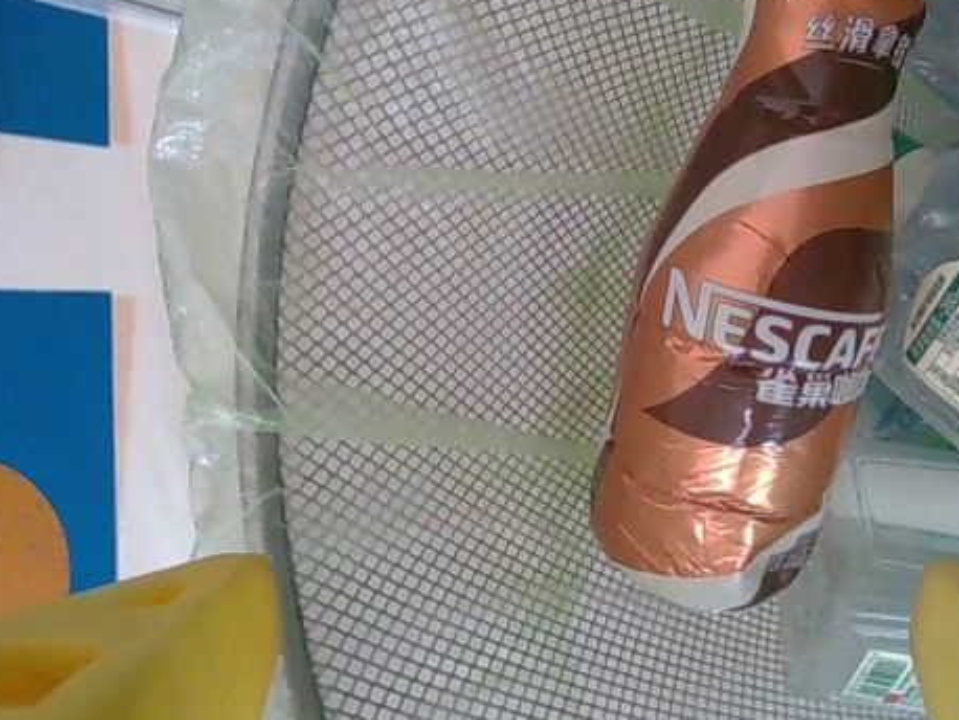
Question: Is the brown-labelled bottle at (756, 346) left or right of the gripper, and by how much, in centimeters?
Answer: I'd say 3.2 cm right.

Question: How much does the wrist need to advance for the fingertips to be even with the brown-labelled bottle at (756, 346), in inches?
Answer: The brown-labelled bottle at (756, 346): 2.8 in.

